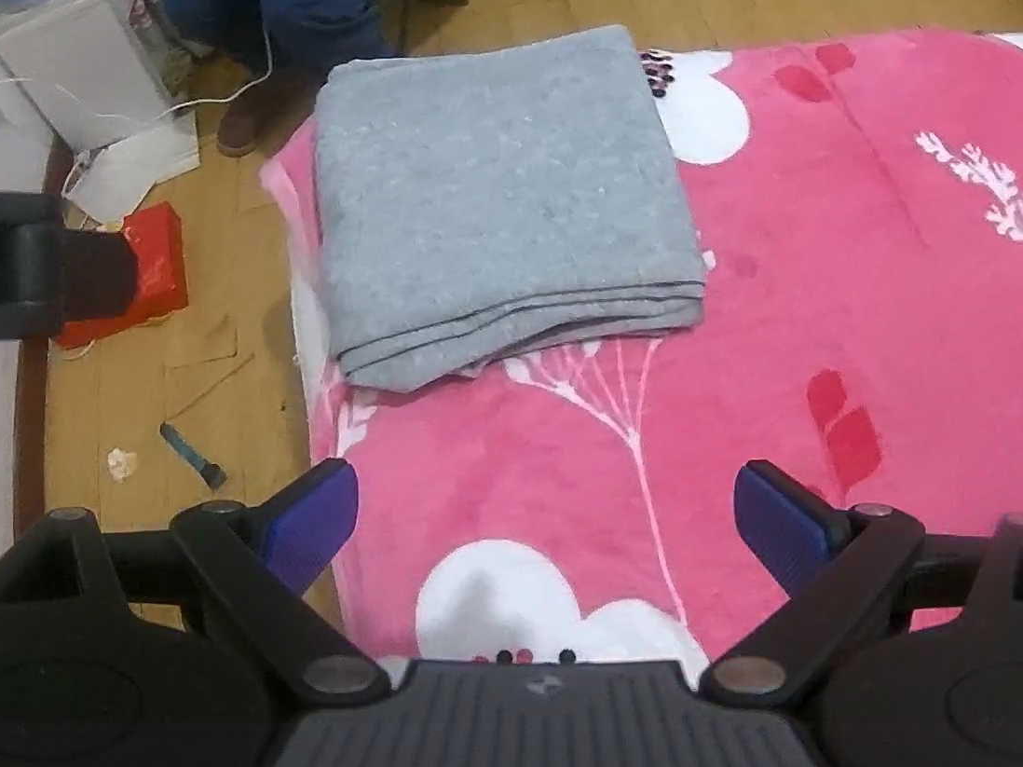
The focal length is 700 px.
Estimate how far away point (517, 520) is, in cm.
41.0
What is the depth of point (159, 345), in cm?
97.7
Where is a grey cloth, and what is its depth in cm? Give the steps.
Location: (500, 203)
Endpoints: (321, 241), (675, 159)
Apparent size = sqrt((675 - 321)**2 + (241 - 159)**2) = 363 px
True size ~ 23.9 cm
Distance = focal length * true size / apparent size = 700 * 23.9 / 363 = 46.1 cm
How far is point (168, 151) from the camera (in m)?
1.103
